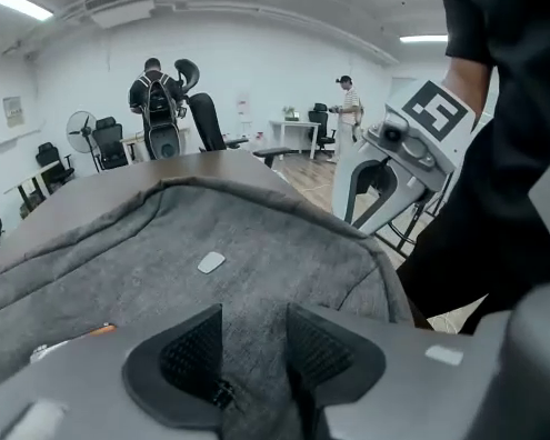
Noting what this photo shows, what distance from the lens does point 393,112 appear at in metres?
0.147

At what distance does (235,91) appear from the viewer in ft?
8.362

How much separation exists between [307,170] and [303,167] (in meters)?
0.178

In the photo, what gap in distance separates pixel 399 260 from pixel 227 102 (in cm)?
338.4

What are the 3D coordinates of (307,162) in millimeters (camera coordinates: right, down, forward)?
(660, -1151, 3310)

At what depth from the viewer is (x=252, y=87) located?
8.578ft

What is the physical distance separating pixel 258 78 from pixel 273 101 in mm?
530

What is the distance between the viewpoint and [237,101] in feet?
8.723

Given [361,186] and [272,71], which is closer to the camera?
[361,186]

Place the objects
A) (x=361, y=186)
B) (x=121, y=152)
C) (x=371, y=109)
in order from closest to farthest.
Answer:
(x=361, y=186) → (x=121, y=152) → (x=371, y=109)

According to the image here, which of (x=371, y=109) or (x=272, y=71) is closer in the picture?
(x=272, y=71)

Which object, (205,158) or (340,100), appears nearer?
(205,158)

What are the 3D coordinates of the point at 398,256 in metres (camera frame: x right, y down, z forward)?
(1.112, 0.314, 1.343)

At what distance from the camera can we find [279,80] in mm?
2710

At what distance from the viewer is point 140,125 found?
2.094 metres

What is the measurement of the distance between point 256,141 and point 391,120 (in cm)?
340.0

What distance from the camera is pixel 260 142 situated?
321.2 centimetres

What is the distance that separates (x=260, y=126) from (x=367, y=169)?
134.06 inches

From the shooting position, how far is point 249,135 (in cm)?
306.0

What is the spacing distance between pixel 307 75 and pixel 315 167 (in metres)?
1.958

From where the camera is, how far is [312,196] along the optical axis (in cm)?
215.6

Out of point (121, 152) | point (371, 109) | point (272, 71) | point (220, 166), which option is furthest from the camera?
point (371, 109)

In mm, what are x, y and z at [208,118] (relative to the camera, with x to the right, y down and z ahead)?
(-323, -518, 730)
